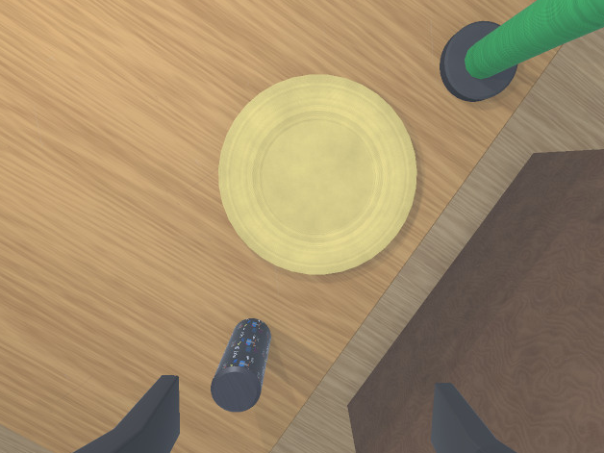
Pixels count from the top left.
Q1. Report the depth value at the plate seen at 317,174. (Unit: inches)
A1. 19.3 inches

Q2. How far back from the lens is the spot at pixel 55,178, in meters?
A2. 0.498 meters

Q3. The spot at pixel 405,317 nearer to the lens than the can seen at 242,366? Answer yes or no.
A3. no

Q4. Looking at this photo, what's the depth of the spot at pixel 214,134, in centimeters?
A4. 48.8 centimeters

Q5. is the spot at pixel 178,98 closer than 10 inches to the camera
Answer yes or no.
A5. no

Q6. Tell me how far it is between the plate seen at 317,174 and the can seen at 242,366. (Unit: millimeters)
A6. 247 millimeters

